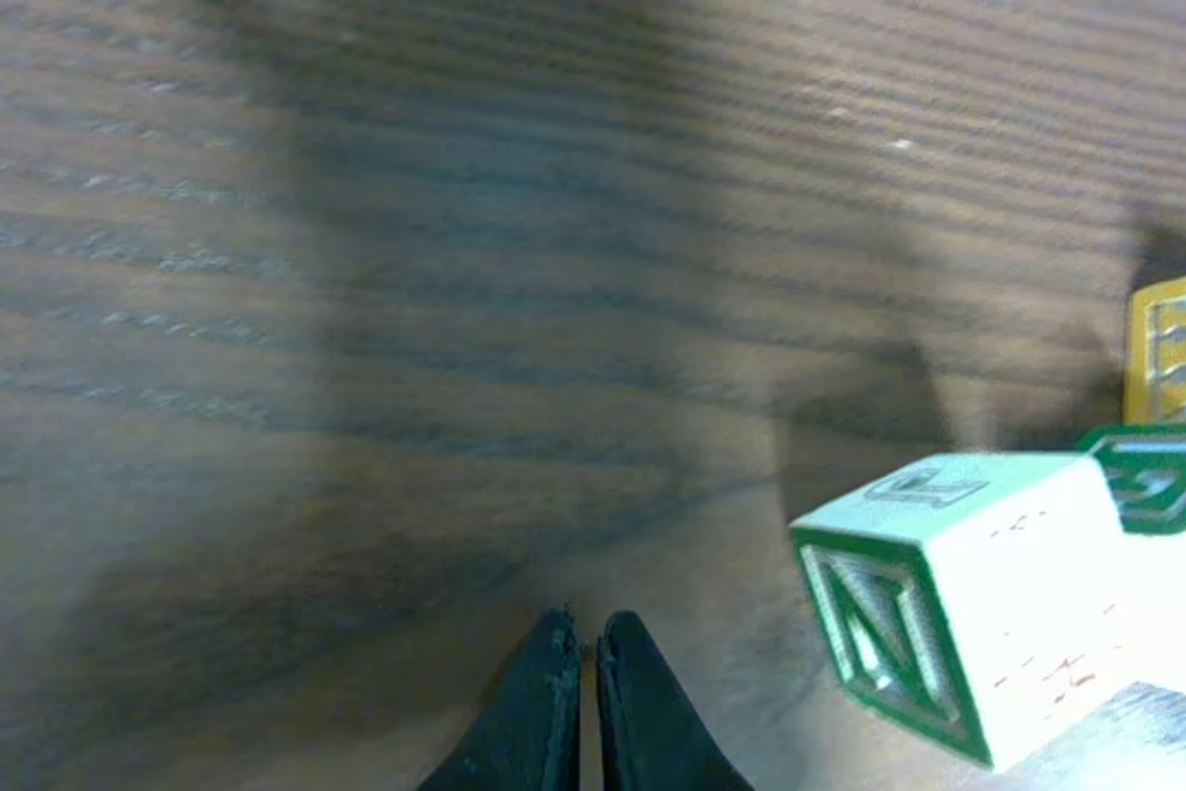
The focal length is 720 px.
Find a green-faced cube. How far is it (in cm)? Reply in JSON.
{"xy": [960, 559], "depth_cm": 8.3}
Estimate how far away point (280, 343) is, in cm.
9.0
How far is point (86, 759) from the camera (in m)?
0.08
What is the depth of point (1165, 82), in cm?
14.6
